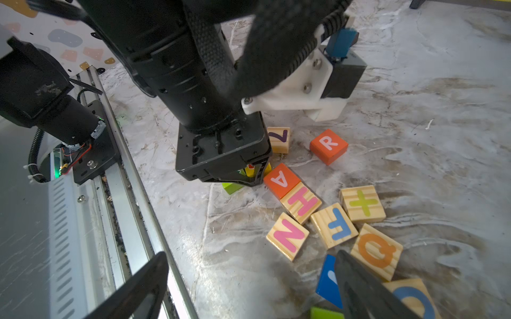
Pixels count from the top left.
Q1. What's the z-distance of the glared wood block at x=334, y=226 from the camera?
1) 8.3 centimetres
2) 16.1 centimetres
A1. 2

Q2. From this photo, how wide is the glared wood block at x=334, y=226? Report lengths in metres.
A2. 0.030 metres.

